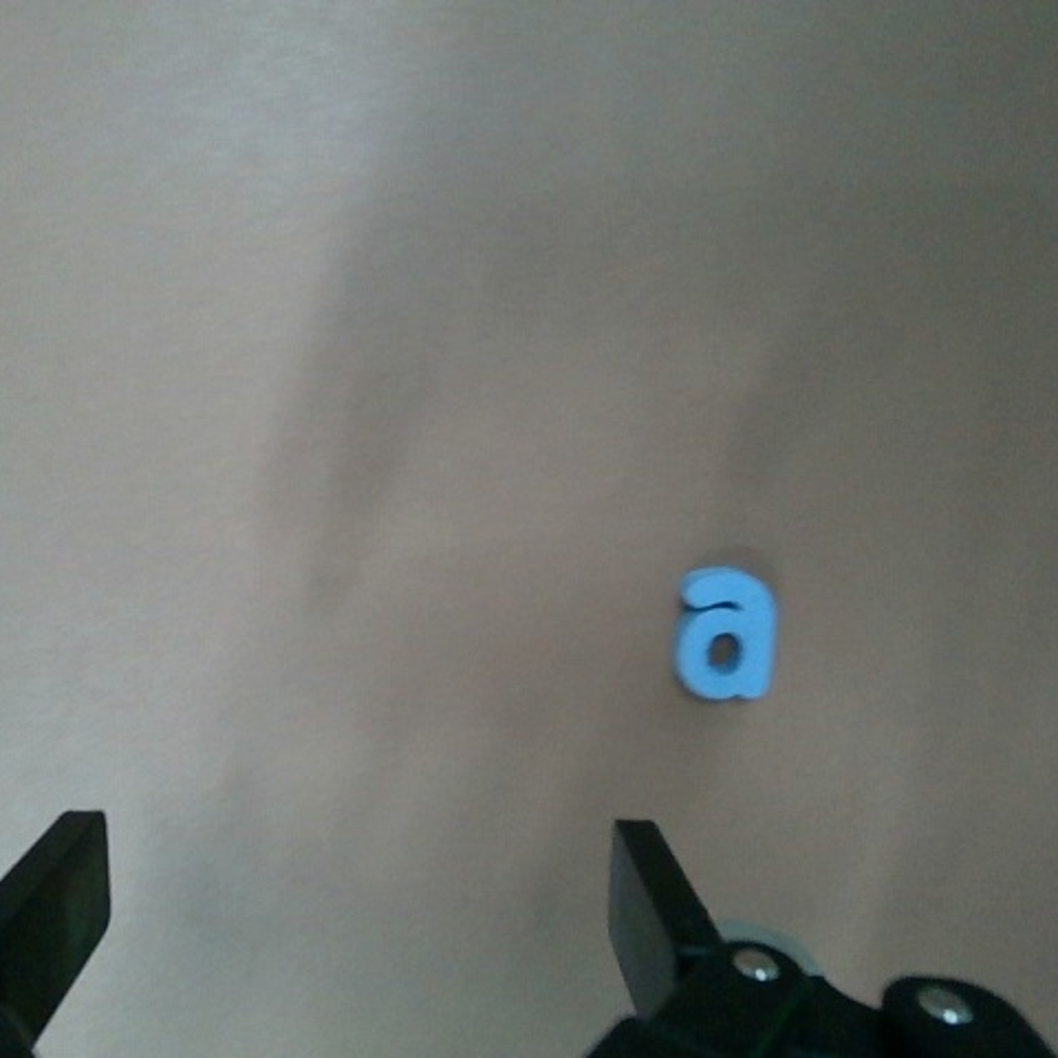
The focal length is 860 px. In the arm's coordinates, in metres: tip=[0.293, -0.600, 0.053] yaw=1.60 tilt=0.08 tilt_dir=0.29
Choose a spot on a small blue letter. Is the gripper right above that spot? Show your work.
Small blue letter: at (728, 605)
Where the gripper would land: (371, 738)
Error right in the picture: about 0.090 m
Error up in the picture: about 0.036 m
Picture right, in the arm's axes = (cos(yaw), sin(yaw)) = (cos(1.60), sin(1.60)) = (-0.029, 1.000)
Picture up, in the arm's axes = (-sin(yaw), cos(yaw)) = (-1.000, -0.029)
Move = error right * picture right + error up * picture up = 0.090 * (-0.029, 1.000) + 0.036 * (-1.000, -0.029) = (-0.039, 0.089) m
Target = tip + move = (0.293, -0.600) + (-0.039, 0.089) = (0.254, -0.511) m
Length of the move = sqrt((-0.039)^2 + 0.089^2) = 0.097 m
Lined up (within 0.02 m)? 0.097 >= 0.02, so no
